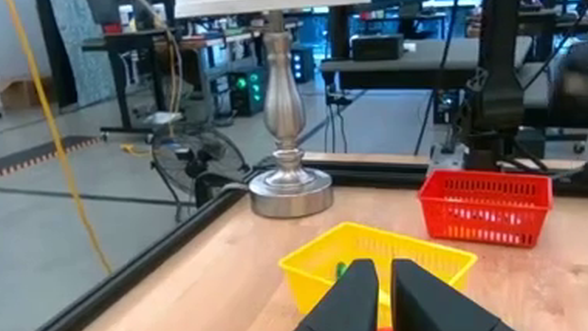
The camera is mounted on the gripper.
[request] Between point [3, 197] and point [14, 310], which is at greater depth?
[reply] point [3, 197]
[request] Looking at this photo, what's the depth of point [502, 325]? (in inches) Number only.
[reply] 2.7
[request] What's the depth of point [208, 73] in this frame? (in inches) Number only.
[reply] 171.4
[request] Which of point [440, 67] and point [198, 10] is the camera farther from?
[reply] point [440, 67]
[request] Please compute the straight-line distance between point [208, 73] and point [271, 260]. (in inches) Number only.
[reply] 154.5
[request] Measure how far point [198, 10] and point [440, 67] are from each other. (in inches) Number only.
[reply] 25.5
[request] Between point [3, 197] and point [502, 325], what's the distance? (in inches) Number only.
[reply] 153.3
